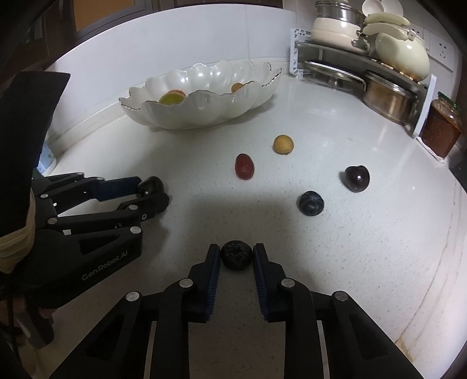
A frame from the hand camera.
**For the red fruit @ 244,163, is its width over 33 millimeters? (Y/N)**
N

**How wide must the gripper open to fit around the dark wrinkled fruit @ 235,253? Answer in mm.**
22 millimeters

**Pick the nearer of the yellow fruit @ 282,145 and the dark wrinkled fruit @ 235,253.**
The dark wrinkled fruit

